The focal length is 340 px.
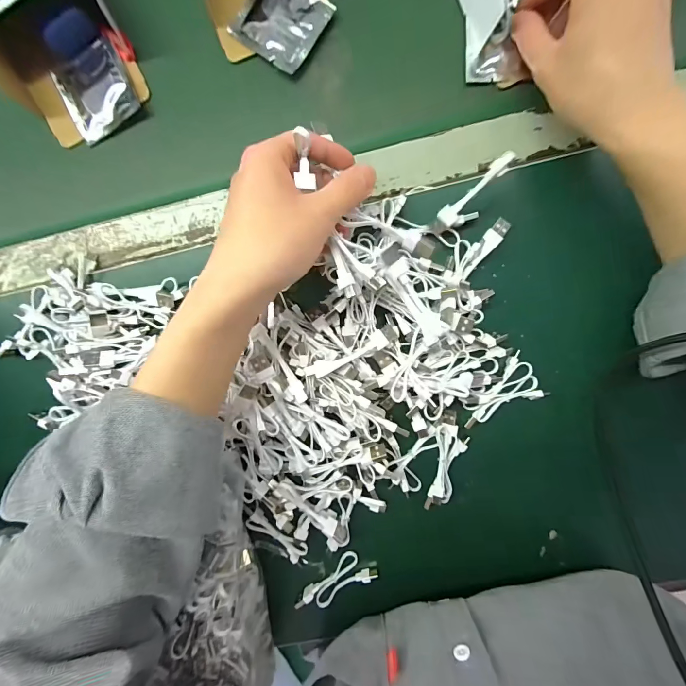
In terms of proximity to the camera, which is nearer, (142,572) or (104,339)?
(142,572)

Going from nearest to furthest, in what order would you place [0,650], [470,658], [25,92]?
[0,650], [470,658], [25,92]

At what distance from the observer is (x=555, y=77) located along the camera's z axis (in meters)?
0.23

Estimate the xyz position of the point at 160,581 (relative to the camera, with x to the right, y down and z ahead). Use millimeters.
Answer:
(-102, 133, 191)

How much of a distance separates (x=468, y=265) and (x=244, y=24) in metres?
0.27

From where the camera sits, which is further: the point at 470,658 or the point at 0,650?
the point at 470,658

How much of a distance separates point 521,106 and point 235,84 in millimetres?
241

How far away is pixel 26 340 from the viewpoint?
287 mm

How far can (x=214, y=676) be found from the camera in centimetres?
25.1

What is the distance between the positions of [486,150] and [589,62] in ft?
0.26

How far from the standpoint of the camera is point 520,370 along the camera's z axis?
0.29 meters

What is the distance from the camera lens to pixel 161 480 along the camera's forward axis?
174 millimetres

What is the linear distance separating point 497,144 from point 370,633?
1.364ft

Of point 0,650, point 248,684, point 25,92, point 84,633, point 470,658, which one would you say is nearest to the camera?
point 0,650

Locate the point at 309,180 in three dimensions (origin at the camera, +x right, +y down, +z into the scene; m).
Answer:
(-0.022, -0.105, 0.222)

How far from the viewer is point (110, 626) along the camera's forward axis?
19.4 centimetres

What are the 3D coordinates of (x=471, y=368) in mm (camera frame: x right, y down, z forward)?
(105, 20, 278)

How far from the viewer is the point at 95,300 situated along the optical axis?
0.928ft

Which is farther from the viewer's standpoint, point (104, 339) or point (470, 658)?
point (104, 339)

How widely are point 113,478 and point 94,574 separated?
0.176 ft

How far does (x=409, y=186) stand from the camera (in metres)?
0.29

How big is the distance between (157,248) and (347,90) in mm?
215

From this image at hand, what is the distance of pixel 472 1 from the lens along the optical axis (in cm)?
26.5
